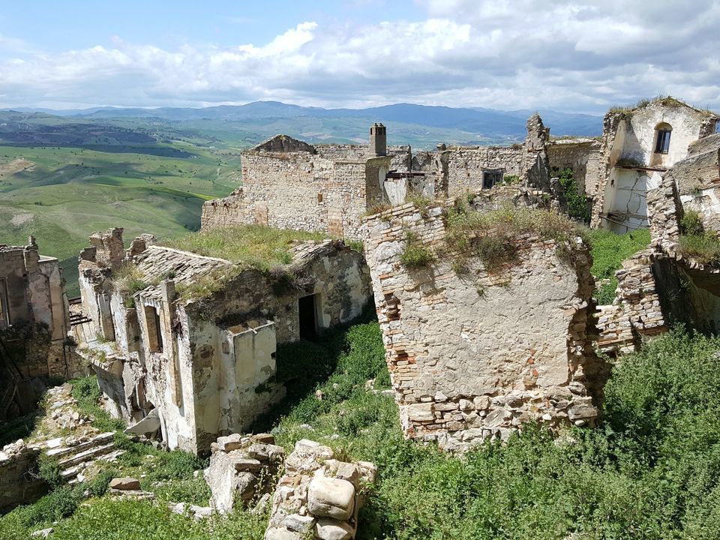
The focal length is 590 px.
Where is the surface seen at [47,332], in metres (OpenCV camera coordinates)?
(-11.59, 2.32, 21.45)

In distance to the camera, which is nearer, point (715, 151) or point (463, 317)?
point (463, 317)

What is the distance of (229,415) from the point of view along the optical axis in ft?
46.4

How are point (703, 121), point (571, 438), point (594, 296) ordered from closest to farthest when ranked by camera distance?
1. point (571, 438)
2. point (594, 296)
3. point (703, 121)

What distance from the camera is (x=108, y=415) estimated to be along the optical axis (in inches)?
653

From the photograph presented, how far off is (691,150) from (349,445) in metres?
13.7

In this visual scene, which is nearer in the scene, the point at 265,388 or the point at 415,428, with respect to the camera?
the point at 415,428

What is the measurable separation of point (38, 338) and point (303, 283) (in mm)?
11711

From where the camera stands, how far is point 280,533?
5664 mm

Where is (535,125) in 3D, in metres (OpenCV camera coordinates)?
(6.86, -5.67, 23.49)

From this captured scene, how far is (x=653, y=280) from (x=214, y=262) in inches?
391

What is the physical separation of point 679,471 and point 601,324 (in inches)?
192

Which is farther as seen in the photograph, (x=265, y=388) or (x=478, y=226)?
(x=265, y=388)

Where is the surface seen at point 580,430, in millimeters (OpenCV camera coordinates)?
(2528, 1852, 6911)

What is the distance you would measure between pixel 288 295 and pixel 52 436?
292 inches

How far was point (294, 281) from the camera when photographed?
1562cm

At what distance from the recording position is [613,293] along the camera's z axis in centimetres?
1345

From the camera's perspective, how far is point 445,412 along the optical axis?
25.2 feet

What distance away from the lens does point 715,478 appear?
623 cm

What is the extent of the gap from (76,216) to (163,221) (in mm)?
10019

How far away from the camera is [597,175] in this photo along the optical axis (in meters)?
25.1

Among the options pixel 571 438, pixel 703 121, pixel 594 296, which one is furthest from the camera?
pixel 703 121

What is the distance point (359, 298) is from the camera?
17530mm
